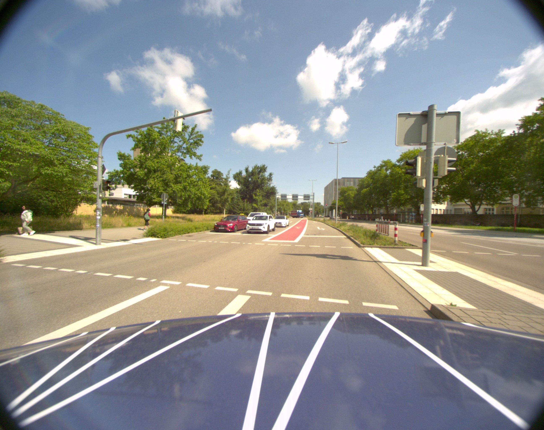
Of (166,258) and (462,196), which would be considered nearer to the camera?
(166,258)

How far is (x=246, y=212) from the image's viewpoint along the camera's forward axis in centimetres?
5675

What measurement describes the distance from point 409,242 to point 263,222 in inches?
384

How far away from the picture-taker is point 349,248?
9649 millimetres

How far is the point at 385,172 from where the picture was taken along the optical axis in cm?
5495

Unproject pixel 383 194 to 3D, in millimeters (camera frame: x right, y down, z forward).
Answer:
(28862, -6007, 50065)

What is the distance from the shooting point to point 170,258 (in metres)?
7.30

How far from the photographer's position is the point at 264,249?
9.06m

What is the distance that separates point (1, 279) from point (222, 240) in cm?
832

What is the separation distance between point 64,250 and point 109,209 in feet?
81.1

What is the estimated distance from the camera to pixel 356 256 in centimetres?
771

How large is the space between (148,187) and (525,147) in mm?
53931

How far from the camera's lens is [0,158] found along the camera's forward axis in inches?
338

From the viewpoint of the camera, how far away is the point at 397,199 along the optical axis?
4397 centimetres

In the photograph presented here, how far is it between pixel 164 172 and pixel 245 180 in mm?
46907

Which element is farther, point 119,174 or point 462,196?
point 462,196

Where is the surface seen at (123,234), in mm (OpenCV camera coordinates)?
(-10259, 1209, 13117)

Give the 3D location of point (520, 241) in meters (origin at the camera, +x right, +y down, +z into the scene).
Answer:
(17.12, 1.67, 13.21)

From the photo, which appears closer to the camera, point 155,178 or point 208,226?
point 208,226

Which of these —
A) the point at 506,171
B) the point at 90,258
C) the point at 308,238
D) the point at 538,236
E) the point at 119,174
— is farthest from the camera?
the point at 506,171

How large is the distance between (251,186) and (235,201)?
33.2ft

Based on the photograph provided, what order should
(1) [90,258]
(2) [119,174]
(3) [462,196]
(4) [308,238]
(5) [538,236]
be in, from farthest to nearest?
(3) [462,196] → (2) [119,174] → (5) [538,236] → (4) [308,238] → (1) [90,258]

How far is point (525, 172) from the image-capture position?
87.0 feet
